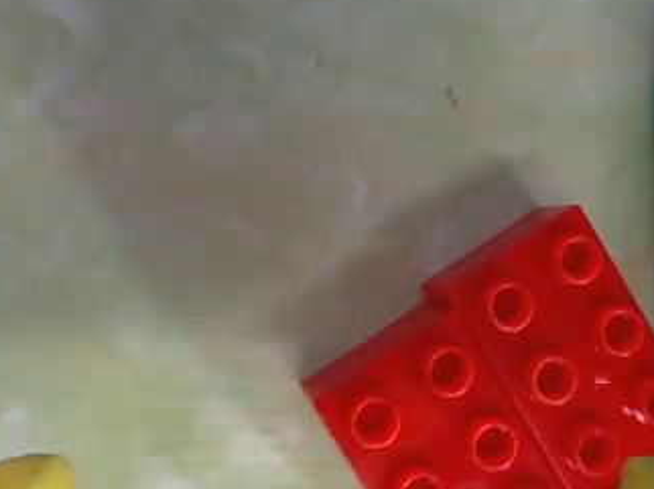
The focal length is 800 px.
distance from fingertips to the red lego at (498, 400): 6.0 cm.
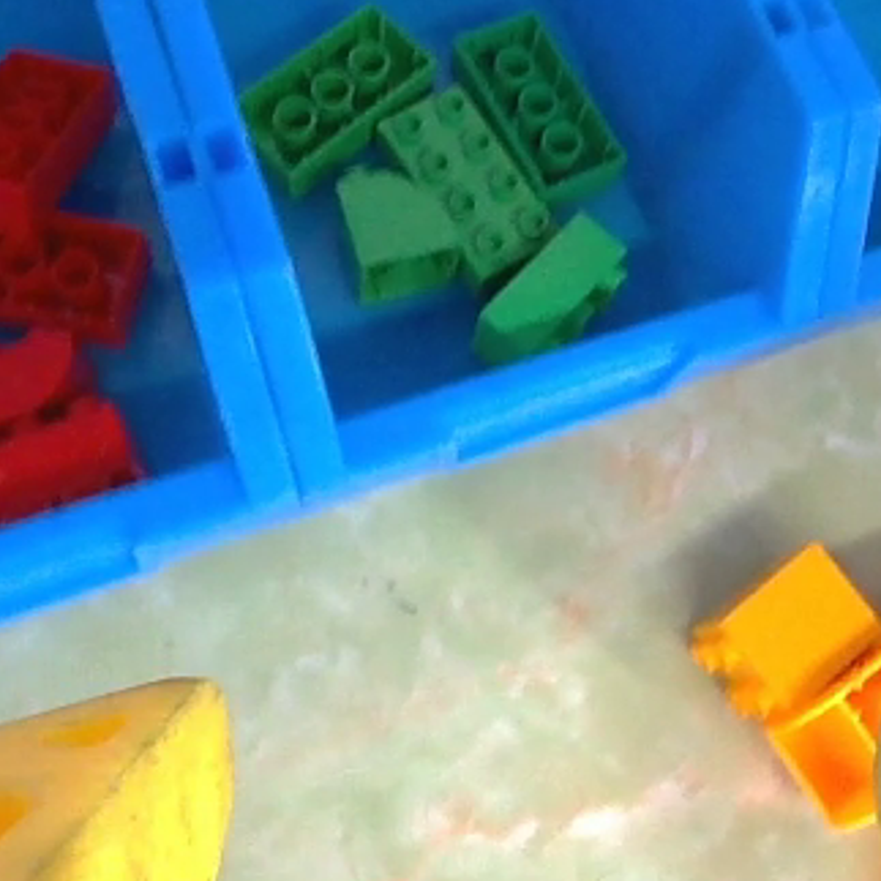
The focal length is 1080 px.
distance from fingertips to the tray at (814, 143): 20.0 cm.
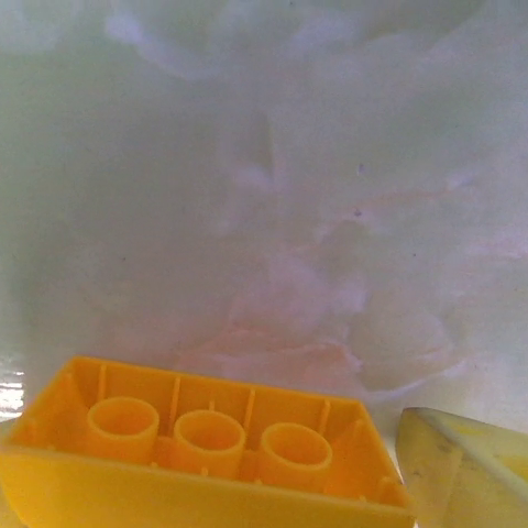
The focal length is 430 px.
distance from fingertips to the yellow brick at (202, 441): 1.8 cm.
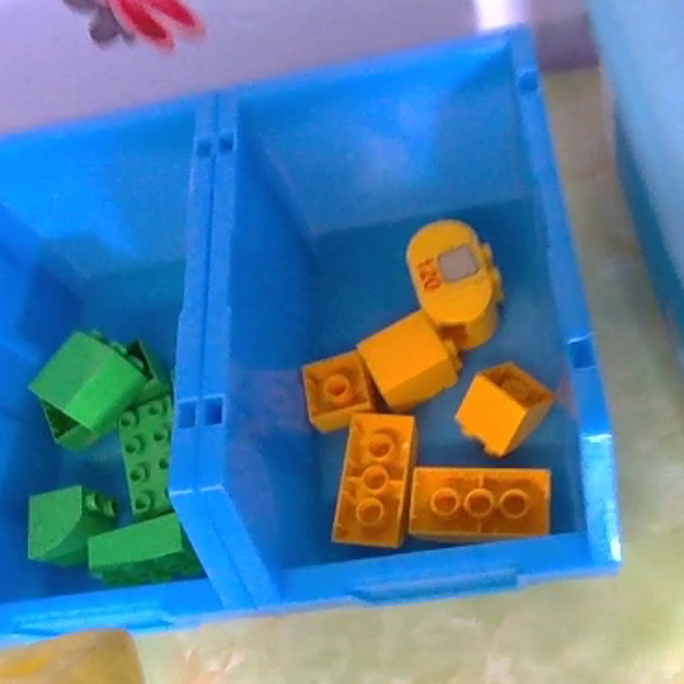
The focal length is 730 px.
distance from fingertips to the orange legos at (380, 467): 25.9 cm.
